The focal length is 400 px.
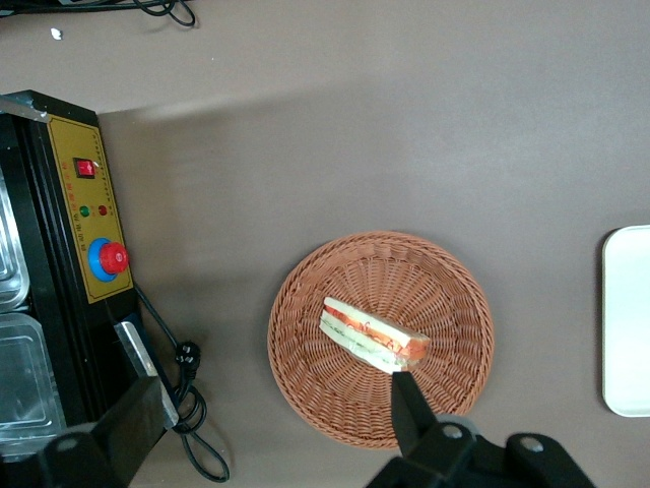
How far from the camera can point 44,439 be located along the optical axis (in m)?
0.48

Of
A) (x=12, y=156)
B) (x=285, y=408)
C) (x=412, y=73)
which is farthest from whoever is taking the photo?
(x=285, y=408)

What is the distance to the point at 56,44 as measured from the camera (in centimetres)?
55.4

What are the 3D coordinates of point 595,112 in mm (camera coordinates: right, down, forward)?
(345, -176, 504)

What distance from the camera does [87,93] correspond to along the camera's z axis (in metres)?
0.56

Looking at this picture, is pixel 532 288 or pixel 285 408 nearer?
pixel 532 288

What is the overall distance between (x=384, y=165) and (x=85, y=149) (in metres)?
0.39

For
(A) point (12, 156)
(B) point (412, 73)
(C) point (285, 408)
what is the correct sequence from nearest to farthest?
1. (A) point (12, 156)
2. (B) point (412, 73)
3. (C) point (285, 408)

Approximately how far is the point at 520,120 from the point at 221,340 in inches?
20.30

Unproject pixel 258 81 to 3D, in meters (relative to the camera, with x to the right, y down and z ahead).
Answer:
(-0.095, -0.228, 0.536)

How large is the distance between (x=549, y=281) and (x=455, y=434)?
1.664 ft

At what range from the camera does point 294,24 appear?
1.717 feet

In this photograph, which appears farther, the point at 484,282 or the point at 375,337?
the point at 484,282

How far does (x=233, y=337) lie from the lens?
58.4cm

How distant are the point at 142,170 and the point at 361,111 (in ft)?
1.05

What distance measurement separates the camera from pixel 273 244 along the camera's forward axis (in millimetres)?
562

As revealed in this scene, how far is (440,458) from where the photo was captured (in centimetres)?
9.7

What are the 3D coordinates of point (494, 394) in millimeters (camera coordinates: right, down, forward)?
(238, 209, 561)

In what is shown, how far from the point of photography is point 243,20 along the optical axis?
20.80 inches

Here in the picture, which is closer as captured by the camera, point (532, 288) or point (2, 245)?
point (2, 245)

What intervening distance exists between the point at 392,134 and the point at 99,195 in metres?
0.40

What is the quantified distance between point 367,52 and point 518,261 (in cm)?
34.7

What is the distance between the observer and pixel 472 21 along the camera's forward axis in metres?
0.50
